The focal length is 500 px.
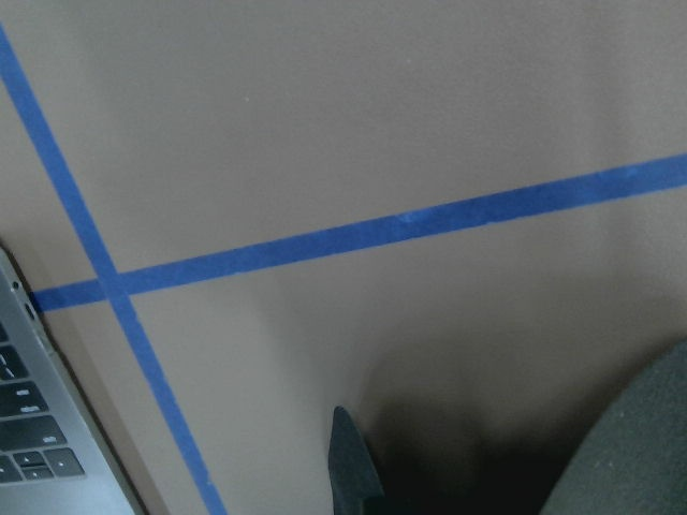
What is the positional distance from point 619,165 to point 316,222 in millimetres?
98

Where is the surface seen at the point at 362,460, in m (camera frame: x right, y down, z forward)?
(0.007, 0.075, 0.182)

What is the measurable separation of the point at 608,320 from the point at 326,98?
120 millimetres

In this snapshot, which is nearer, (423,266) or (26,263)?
(423,266)

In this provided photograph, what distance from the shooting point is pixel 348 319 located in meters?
0.185

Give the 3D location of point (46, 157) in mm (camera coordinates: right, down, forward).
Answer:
(-109, -36, 182)

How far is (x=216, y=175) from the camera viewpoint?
0.568 feet

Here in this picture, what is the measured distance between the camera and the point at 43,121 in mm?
176

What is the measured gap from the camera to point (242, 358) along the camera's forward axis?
0.201 m

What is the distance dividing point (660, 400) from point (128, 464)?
0.739ft

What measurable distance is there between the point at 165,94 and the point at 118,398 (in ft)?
0.449

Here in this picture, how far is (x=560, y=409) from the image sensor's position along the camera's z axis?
184 millimetres

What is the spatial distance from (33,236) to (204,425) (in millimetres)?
105

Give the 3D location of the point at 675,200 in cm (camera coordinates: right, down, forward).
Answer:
(10.2, -1.7, 15.1)

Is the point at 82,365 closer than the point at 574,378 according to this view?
No

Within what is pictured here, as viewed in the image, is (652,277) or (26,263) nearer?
(652,277)

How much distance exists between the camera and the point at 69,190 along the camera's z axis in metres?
0.185

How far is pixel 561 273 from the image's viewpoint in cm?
16.5

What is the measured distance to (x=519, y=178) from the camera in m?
0.156

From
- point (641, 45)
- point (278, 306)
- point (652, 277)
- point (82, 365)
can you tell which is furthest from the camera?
point (82, 365)

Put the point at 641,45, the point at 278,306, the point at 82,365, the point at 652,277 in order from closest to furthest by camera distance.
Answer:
the point at 641,45
the point at 652,277
the point at 278,306
the point at 82,365

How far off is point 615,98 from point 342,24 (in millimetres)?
83

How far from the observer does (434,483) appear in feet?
0.679
